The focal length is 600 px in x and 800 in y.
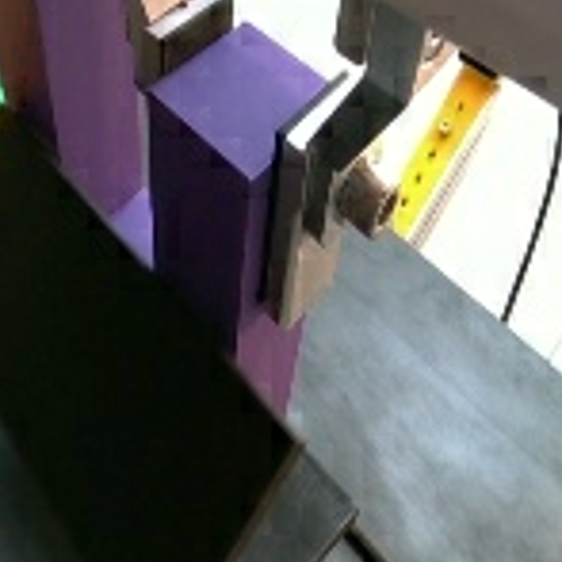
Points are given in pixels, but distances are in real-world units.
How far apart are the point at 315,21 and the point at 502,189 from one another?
240 mm

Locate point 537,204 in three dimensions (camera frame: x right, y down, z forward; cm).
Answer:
(22.9, -5.0, 58.3)

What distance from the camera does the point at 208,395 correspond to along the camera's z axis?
127 millimetres

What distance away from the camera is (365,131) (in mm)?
111

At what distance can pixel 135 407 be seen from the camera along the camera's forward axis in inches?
5.23

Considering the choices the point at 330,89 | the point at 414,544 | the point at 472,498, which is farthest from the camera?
the point at 472,498

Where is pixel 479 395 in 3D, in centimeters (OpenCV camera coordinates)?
(13.1, 5.8, 41.5)

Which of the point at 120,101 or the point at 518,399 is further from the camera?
the point at 518,399

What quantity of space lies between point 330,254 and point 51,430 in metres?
0.074

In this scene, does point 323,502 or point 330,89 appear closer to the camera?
point 330,89

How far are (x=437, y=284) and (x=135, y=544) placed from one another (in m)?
0.381

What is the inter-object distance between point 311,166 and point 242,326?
35mm

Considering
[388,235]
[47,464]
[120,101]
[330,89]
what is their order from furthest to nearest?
[388,235]
[120,101]
[47,464]
[330,89]

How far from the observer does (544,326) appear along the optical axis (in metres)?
0.528

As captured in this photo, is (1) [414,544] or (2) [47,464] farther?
(1) [414,544]

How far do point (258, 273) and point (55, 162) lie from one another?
0.220ft

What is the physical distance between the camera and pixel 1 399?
0.148 m

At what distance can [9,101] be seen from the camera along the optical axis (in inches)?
6.71

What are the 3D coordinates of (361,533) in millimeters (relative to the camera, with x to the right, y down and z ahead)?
(45, 106, 336)

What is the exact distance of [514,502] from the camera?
1.207 feet

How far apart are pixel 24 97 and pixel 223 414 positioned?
3.62 inches

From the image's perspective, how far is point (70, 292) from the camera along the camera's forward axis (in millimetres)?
146

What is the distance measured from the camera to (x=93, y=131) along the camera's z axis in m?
0.171
